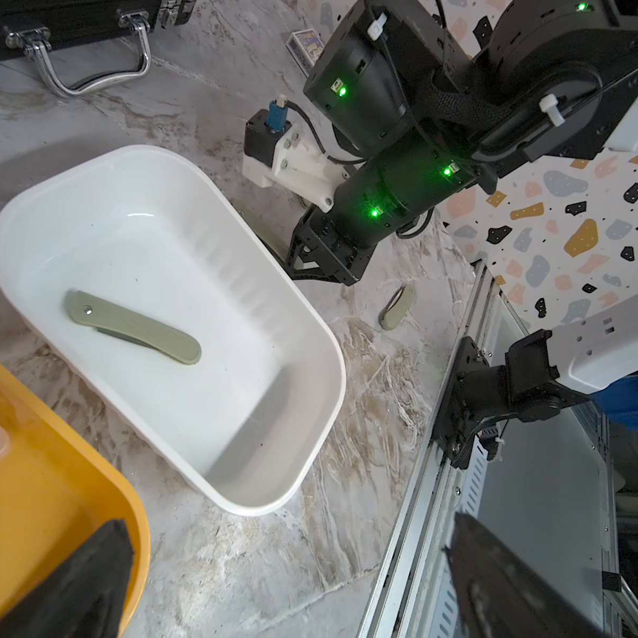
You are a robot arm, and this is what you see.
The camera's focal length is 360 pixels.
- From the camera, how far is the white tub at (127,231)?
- About 11.5 in.
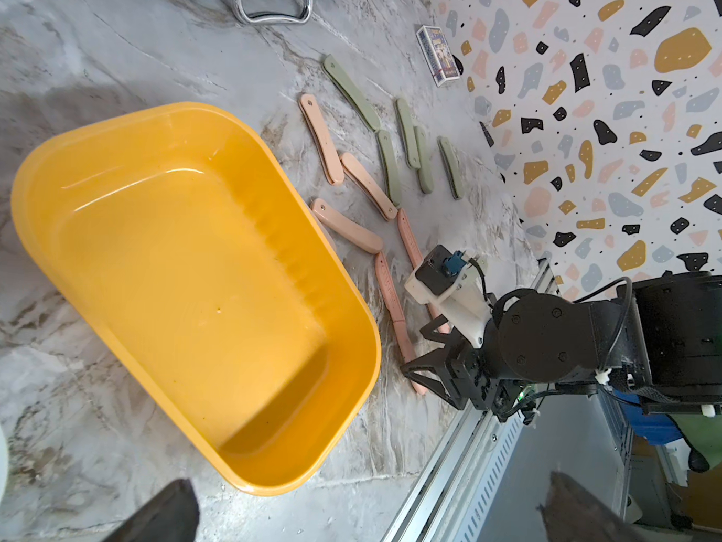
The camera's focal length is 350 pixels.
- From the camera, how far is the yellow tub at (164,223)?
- About 10.6 in.
